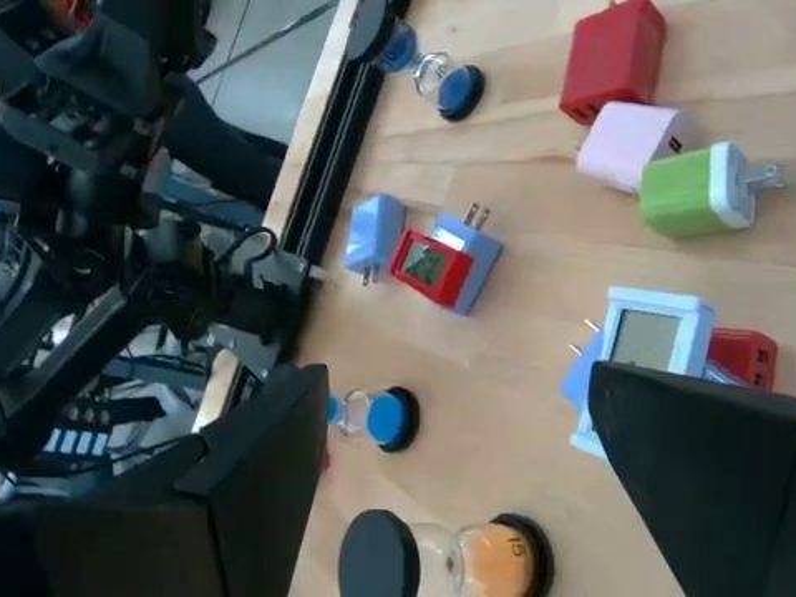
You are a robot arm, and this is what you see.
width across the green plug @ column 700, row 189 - 3.7 cm
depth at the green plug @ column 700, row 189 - 22.6 cm
